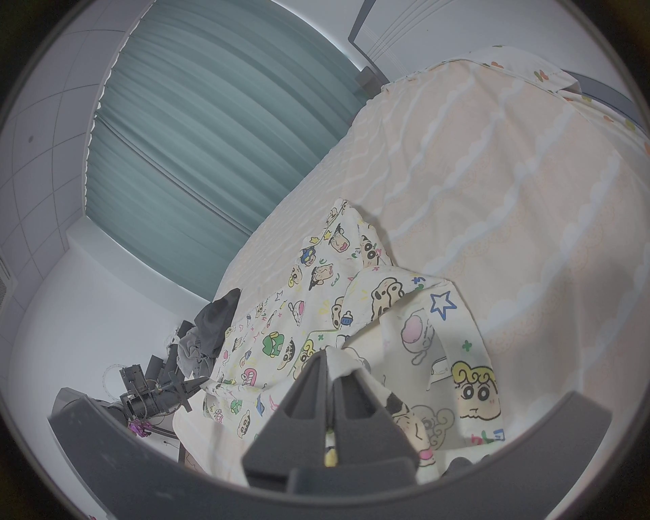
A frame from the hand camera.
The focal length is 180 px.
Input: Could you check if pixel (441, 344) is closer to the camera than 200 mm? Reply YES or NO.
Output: YES.
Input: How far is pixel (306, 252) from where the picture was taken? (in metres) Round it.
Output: 0.37 m.
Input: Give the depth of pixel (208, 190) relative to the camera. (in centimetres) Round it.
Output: 142 cm.
